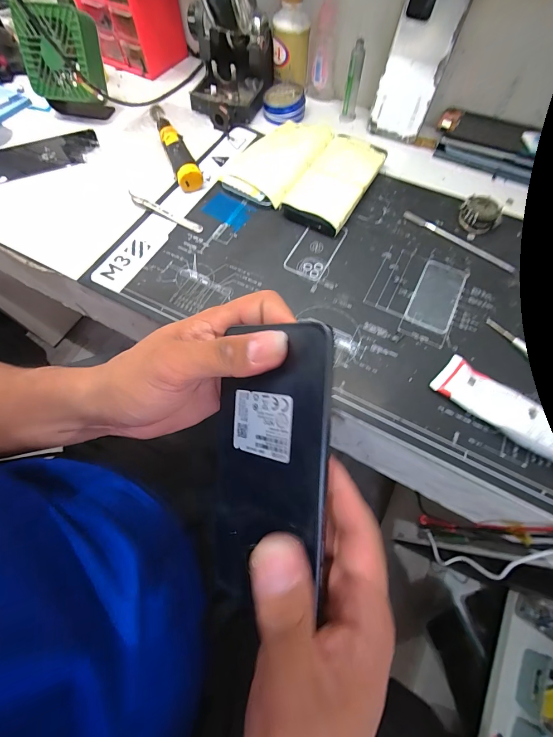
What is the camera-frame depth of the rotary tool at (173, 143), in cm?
43.4
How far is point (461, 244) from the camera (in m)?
0.376
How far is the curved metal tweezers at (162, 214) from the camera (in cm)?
39.4
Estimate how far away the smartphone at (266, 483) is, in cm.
17.7
